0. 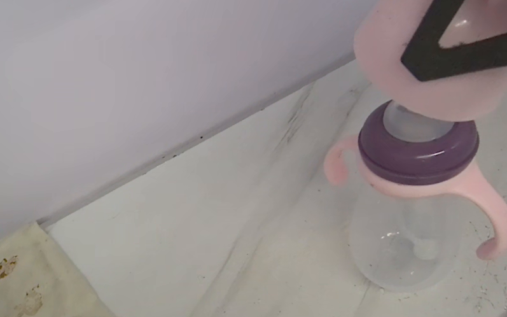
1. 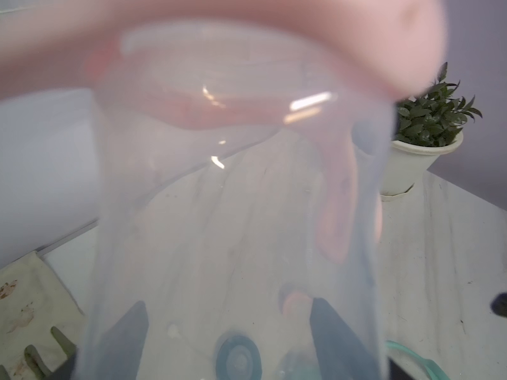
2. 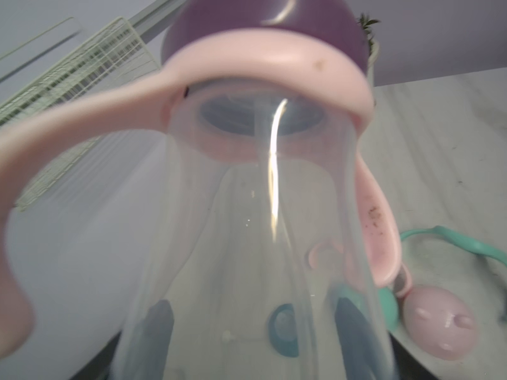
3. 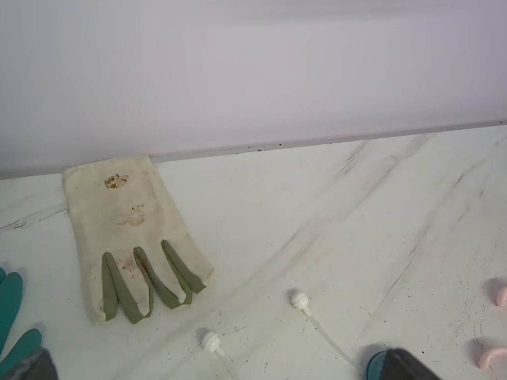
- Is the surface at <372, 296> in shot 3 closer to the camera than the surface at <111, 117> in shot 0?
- Yes
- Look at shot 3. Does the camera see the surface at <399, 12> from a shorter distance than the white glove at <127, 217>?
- No
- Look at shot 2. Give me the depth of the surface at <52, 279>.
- Roughly 41.6 cm
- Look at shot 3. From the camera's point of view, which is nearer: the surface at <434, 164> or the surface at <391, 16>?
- The surface at <391, 16>
